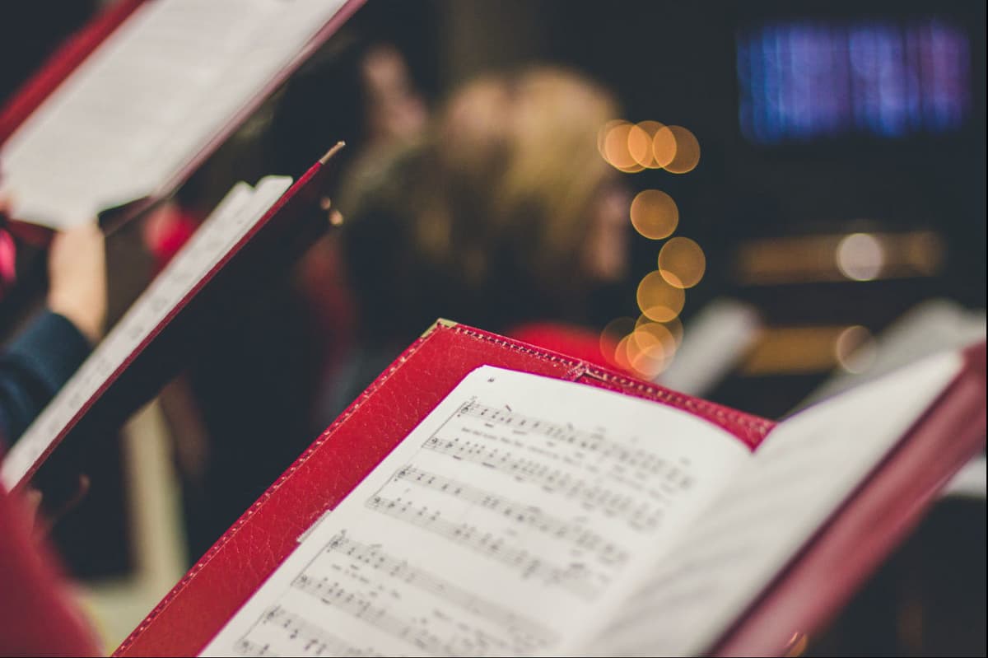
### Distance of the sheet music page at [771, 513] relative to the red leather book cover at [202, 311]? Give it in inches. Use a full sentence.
The real-world distance between the red leather book cover at [202, 311] and the sheet music page at [771, 513] is approximately 15 inches.

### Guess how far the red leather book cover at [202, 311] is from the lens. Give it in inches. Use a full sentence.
Seen from the camera, the red leather book cover at [202, 311] lies at a depth of 34 inches.

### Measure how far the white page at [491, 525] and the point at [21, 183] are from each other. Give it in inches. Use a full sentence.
Measured point to point, the white page at [491, 525] and the point at [21, 183] are 18 inches apart.

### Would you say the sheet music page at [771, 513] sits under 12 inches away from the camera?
No

